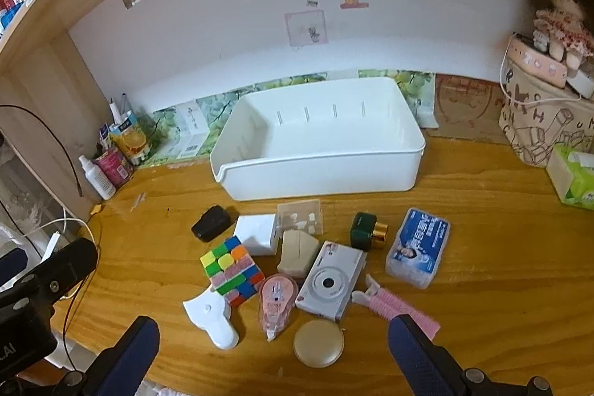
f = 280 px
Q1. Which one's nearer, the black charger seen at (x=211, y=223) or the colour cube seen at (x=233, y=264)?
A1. colour cube

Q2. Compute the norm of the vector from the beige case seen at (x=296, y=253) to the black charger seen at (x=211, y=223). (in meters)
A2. 0.147

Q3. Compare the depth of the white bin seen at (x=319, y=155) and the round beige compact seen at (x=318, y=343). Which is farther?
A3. white bin

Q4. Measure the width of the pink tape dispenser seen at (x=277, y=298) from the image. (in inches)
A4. 1.4

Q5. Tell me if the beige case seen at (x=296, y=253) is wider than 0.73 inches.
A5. yes

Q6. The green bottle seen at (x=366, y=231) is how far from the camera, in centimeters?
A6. 31.0

